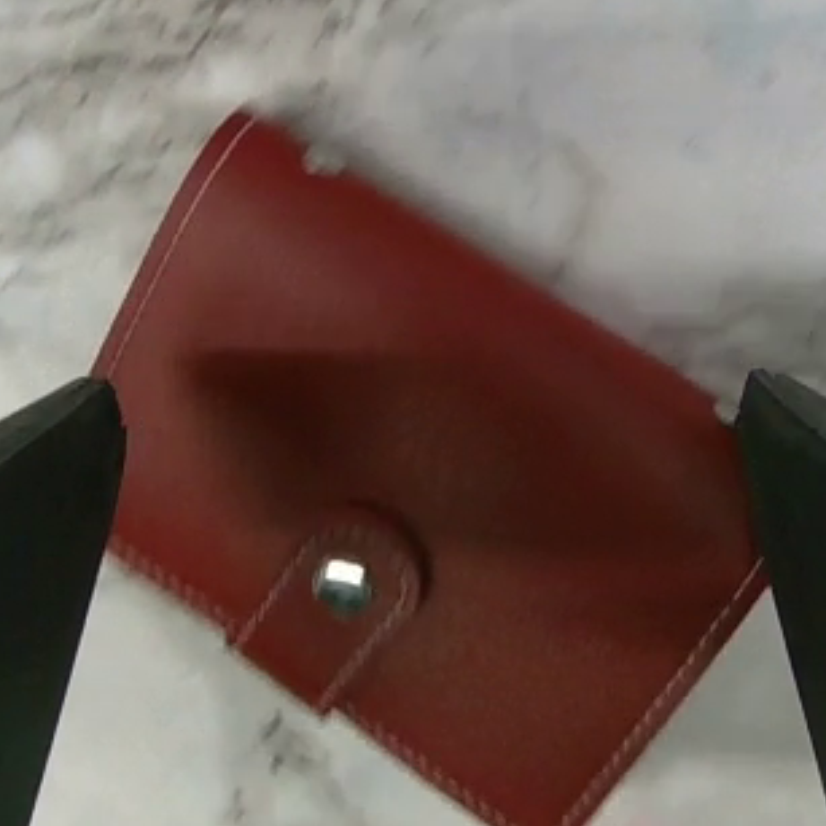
Q: Let's figure out how wide the small red folding card holder at x=437, y=499 is. I need it in cm.
A: 7 centimeters
Q: Depth of the small red folding card holder at x=437, y=499 from the viewer? I need it in cm.
A: 16 centimeters
Q: Roughly how long would you say the small red folding card holder at x=437, y=499 is? I need it in cm.
A: 10 centimeters
